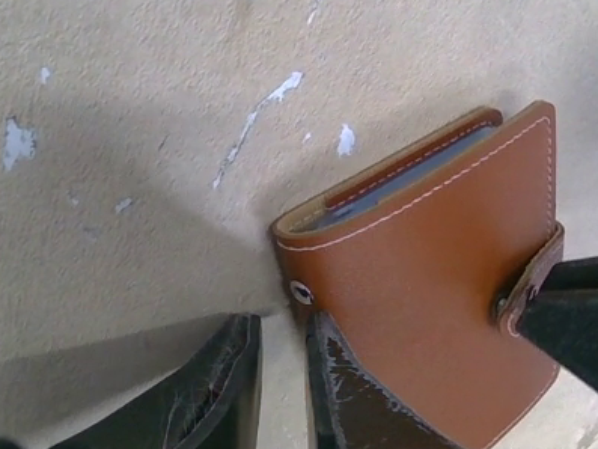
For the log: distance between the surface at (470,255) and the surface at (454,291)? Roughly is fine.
0.01m
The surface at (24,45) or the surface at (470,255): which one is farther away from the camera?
the surface at (470,255)
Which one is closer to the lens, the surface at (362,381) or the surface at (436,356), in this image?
the surface at (362,381)
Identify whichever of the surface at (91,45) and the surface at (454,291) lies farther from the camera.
the surface at (454,291)
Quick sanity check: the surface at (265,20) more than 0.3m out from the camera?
nope
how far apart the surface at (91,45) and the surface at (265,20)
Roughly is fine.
0.03m
